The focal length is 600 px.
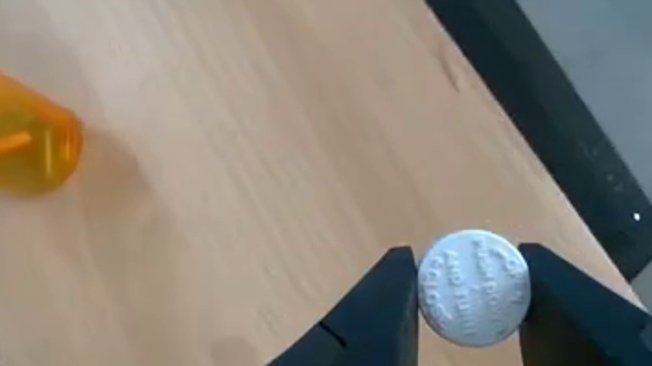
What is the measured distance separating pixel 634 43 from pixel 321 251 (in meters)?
1.222

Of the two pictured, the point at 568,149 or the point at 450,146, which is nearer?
the point at 450,146

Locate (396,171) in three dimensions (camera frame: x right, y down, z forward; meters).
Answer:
(0.028, -0.004, 0.228)

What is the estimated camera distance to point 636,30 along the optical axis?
3.942 feet

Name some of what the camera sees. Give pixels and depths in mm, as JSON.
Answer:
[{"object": "shelf board", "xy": [183, 205], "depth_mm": 235}, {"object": "silvery-white cap", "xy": [476, 287], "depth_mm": 92}]

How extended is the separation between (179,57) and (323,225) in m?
0.087

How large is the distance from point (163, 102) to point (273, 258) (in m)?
0.075

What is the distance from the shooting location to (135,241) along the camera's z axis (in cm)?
23.5

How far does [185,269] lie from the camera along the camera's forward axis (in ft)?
0.760

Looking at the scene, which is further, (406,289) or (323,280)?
(323,280)

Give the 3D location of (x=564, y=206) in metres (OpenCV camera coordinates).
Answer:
(0.092, 0.009, 0.220)

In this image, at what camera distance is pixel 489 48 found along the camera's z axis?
2.557 feet

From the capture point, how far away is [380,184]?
0.228m

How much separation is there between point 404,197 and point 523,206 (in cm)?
4.6

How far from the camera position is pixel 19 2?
257 millimetres

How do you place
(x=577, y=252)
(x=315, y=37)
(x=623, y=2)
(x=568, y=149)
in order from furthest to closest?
(x=623, y=2) → (x=568, y=149) → (x=315, y=37) → (x=577, y=252)

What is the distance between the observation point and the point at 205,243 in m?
0.232

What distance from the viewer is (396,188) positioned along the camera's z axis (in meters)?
0.227
